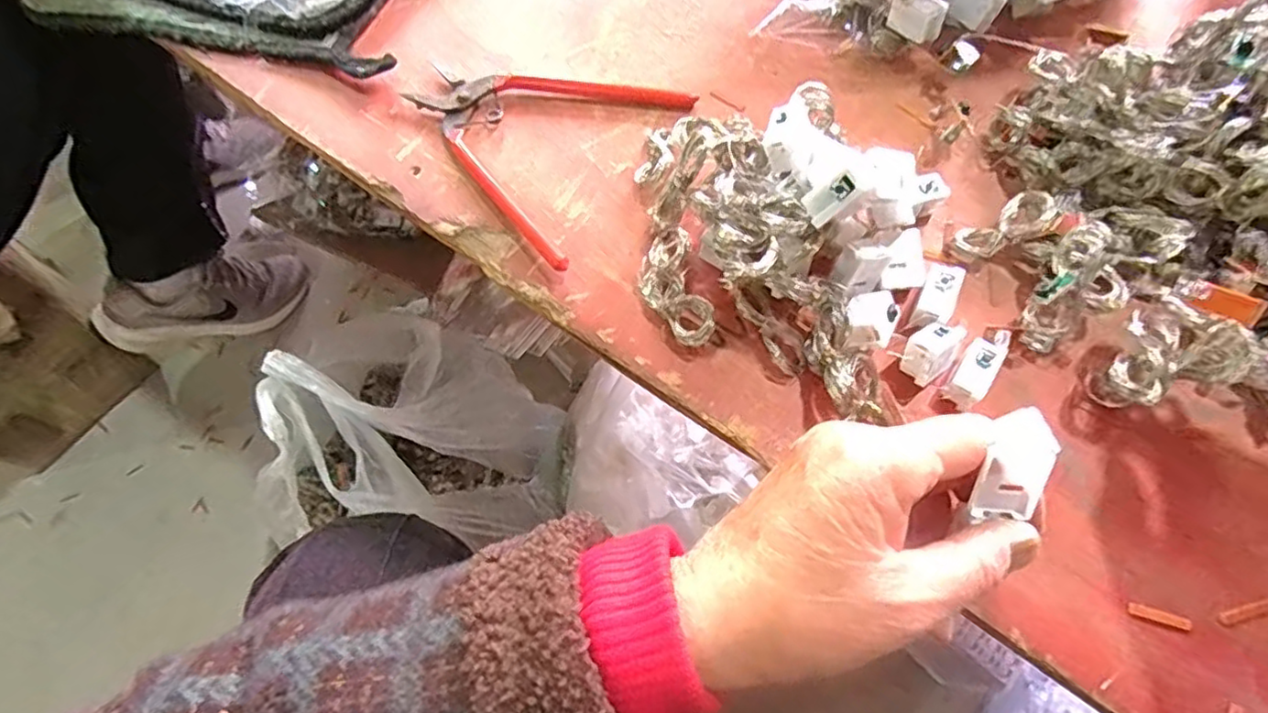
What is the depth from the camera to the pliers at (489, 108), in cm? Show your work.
Edge pixels: (401, 93), (698, 99)
Actual size across the view ~ 15.8 cm
Size in pixels = sqrt((698 - 401)**2 + (99 - 93)**2) = 297 px
Focal length ~ 660 px
Distance = focal length * actual size / size in pixels = 660 * 15.8 / 297 = 35.1 cm
